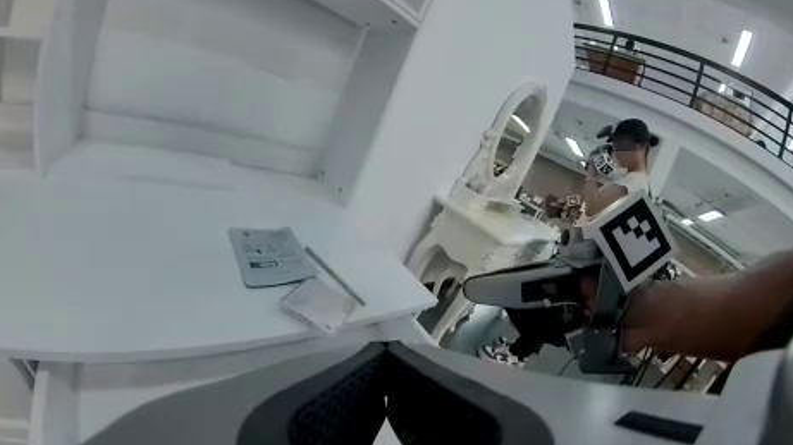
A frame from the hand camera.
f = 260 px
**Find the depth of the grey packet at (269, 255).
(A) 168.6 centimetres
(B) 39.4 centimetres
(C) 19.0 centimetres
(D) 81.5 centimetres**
B

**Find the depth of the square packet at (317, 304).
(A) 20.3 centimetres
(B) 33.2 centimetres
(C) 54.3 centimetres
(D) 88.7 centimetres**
B

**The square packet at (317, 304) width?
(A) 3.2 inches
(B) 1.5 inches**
A

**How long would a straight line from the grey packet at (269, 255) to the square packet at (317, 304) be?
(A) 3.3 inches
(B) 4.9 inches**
B

